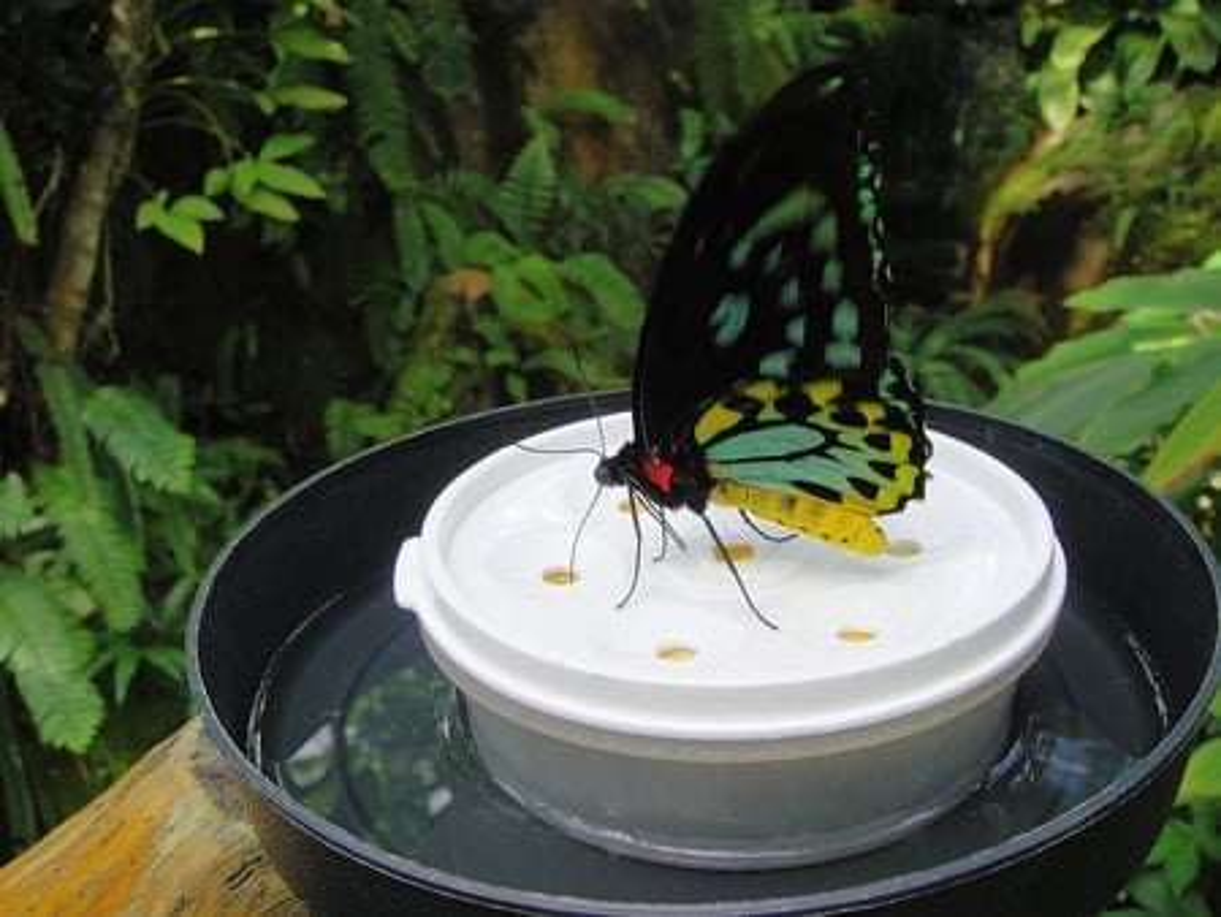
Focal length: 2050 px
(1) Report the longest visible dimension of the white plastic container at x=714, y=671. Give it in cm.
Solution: Looks like 14.3 centimetres.
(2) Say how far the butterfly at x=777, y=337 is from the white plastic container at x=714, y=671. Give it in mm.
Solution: Straight line: 90 millimetres.
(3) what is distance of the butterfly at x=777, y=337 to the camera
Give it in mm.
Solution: That's 515 millimetres.
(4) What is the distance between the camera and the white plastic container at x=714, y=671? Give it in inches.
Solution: Roughly 18.8 inches from the viewpoint.
